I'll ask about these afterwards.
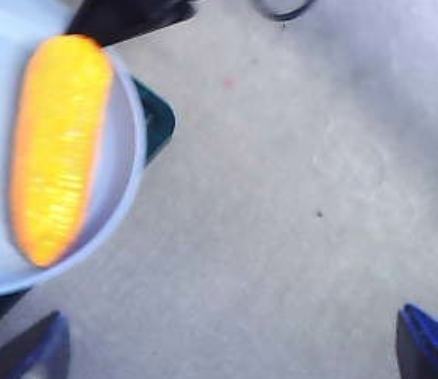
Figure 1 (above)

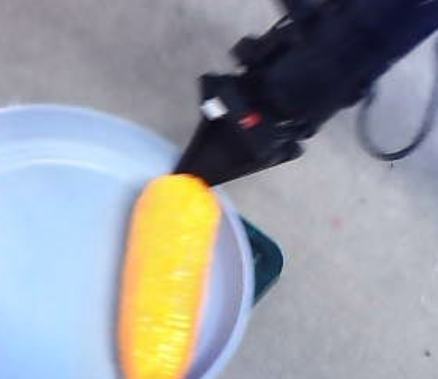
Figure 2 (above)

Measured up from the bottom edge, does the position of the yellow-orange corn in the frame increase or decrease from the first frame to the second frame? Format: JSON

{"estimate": "decrease"}

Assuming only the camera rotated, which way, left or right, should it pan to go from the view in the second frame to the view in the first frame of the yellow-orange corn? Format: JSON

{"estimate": "right"}

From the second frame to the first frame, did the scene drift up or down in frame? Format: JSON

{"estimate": "up"}

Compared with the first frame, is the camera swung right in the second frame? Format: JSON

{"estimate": "no"}

